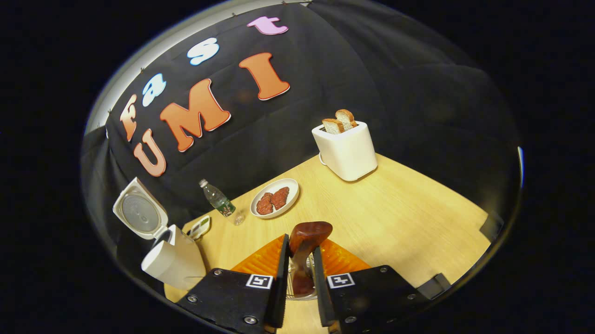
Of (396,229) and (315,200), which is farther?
(315,200)

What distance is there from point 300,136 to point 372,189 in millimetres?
435

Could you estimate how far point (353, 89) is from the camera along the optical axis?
1.932 ft

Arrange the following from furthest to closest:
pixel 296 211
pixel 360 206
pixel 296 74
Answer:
pixel 296 74 > pixel 296 211 > pixel 360 206

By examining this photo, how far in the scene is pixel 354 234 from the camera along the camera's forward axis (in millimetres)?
262

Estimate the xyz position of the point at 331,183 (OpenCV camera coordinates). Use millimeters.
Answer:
(103, 45, 455)

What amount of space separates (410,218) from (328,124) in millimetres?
331

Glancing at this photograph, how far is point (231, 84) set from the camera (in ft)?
1.68

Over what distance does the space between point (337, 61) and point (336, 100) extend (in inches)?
10.00

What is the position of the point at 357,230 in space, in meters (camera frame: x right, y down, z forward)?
(0.122, 0.142, 0.266)

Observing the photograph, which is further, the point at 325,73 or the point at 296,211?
the point at 325,73

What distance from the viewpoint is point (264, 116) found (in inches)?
23.78

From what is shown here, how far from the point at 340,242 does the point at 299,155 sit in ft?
1.69

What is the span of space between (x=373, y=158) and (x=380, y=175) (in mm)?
57

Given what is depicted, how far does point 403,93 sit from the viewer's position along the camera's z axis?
0.47 meters

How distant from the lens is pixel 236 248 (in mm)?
363

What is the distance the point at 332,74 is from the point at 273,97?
310 millimetres

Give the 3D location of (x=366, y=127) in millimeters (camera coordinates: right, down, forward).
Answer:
(167, -121, 327)

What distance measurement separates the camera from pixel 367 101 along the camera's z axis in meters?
0.62

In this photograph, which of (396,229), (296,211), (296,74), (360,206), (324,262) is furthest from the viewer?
(296,74)

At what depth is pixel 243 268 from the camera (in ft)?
0.27

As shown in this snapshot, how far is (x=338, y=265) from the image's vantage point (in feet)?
0.29
